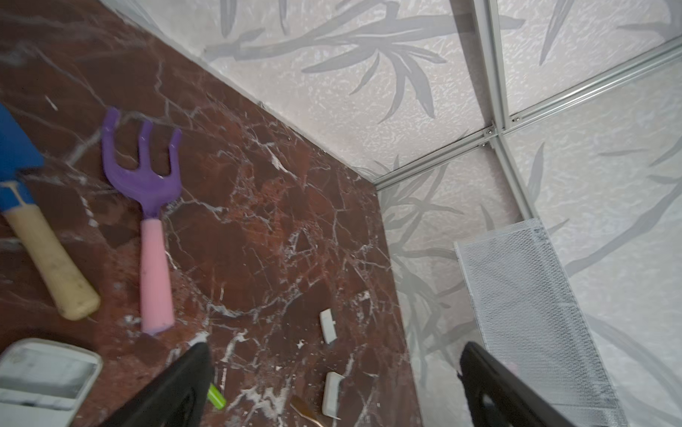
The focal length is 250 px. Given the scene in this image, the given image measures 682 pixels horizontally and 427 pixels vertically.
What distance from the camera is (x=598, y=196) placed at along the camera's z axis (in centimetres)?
57.1

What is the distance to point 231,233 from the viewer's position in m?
0.345

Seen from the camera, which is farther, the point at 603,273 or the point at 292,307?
the point at 603,273

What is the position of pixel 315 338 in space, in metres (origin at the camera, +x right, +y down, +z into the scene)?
(-0.043, 0.193, 0.415)

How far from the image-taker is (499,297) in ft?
1.957

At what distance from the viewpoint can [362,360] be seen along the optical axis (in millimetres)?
501

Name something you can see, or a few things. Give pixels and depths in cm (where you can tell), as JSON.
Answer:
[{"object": "purple rake", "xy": [146, 185], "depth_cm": 26.7}, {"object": "blue shovel", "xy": [14, 177]}]

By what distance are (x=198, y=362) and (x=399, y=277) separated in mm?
751

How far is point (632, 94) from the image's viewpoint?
574 millimetres

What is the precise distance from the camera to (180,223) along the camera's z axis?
292mm

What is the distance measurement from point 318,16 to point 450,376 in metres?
0.803

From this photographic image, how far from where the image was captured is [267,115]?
0.485 meters

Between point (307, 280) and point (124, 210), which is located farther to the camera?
point (307, 280)

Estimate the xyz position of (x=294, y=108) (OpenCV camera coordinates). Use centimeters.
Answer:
(-10.2, -21.3, 54.4)

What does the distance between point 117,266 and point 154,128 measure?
0.159 m

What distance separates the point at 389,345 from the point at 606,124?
69.3 centimetres

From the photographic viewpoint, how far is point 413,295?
0.755m

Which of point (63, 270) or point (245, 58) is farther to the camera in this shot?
point (245, 58)
